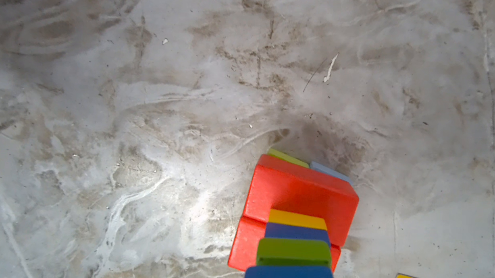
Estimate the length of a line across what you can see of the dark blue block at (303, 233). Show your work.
Physical span ≈ 2.9 cm
Endpoints: (265, 229), (328, 237)
Span in the image = sqrt((328 - 265)^2 + (237 - 229)^2) = 64 px
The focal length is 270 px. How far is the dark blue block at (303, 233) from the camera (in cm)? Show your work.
Distance from the camera = focal length * physical span / span in the image = 270 * 2.9 / 64 = 12.2 cm
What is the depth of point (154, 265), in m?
0.205
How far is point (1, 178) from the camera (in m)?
0.196
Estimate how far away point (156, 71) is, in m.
0.183
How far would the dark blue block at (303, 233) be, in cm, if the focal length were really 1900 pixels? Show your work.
Distance from the camera = focal length * physical span / span in the image = 1900 * 2.9 / 64 = 86.1 cm
